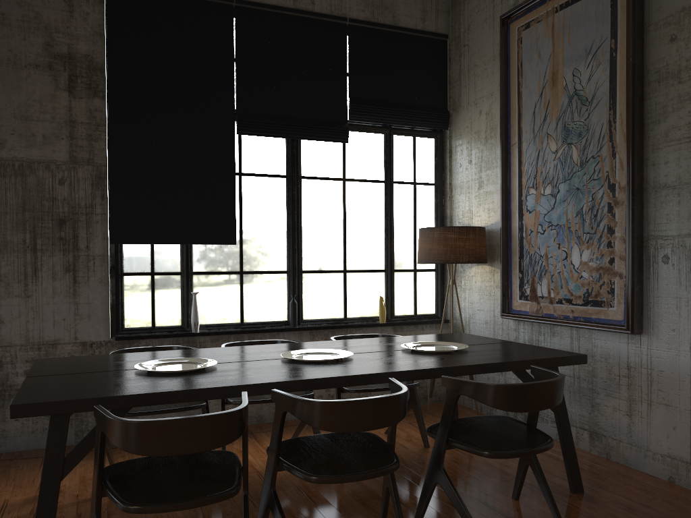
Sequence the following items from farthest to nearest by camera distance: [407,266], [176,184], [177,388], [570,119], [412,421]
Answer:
[407,266] → [412,421] → [176,184] → [570,119] → [177,388]

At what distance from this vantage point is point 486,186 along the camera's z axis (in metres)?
6.58

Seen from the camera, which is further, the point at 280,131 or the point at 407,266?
the point at 407,266

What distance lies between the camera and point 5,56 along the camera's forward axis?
17.5 feet

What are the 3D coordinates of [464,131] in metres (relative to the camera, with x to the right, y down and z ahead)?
(1.38, -1.71, 6.93)

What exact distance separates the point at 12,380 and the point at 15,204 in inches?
62.5

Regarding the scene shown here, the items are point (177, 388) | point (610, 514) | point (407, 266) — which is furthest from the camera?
point (407, 266)

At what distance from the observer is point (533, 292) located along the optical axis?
5816 mm

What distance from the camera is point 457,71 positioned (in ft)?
23.1

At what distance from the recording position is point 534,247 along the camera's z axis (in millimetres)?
5797

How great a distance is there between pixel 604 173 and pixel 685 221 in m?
0.83

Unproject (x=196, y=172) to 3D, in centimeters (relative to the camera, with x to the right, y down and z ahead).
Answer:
(-150, -107, 603)

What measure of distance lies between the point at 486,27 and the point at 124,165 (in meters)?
4.09

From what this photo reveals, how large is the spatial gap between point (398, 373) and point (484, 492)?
1328 millimetres

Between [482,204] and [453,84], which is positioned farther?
[453,84]

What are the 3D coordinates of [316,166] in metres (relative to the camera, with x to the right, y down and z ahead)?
(-0.32, -1.24, 6.62)

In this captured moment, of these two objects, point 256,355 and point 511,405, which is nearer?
point 511,405

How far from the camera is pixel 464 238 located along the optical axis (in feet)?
20.1

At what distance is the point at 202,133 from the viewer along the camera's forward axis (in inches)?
238

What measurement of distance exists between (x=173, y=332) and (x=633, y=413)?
4263 mm

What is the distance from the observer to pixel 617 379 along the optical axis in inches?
196

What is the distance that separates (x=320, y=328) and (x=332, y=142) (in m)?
2.07

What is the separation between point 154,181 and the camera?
19.3 feet
